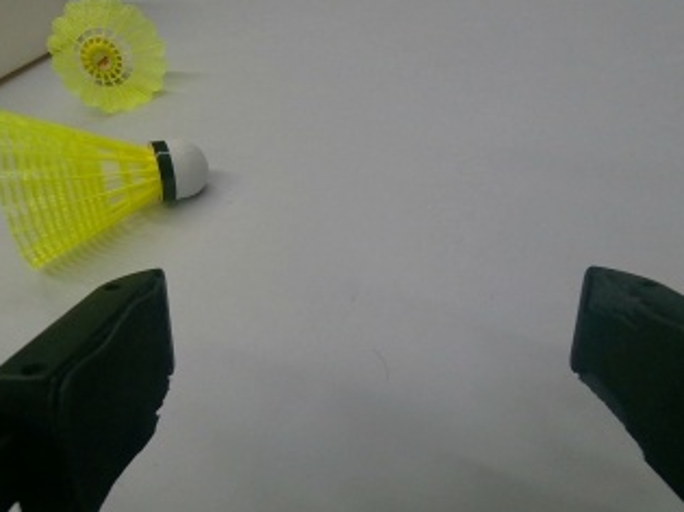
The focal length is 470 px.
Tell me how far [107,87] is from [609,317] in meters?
0.302

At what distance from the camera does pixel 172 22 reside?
0.413 m

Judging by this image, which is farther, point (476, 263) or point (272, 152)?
point (272, 152)

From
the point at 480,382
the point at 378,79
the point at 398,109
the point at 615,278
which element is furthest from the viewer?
the point at 378,79

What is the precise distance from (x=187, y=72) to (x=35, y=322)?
0.215m

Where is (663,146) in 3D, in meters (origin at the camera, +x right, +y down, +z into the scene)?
(0.133, -0.046, 0.198)

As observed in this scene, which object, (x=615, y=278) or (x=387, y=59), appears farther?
(x=387, y=59)

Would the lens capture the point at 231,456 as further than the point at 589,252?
No

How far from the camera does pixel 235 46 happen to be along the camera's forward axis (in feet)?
1.141

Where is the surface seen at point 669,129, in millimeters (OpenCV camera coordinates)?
(141, -55, 205)

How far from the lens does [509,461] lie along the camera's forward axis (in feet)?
0.386

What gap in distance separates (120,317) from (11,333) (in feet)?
0.432

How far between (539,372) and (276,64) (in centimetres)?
26.1

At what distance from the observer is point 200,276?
0.587 feet

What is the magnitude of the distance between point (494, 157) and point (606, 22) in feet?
0.515

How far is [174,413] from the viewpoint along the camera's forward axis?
13.9cm

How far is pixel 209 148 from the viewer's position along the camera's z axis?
247 mm

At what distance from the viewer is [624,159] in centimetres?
19.5

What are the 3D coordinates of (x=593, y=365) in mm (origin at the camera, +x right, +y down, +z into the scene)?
(47, 21, 89)

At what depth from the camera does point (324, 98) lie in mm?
269

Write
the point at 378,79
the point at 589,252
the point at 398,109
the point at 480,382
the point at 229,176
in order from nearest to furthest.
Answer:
the point at 480,382 → the point at 589,252 → the point at 229,176 → the point at 398,109 → the point at 378,79

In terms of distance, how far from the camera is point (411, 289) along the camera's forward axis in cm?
16.1

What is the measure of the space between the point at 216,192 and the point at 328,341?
10.3 centimetres
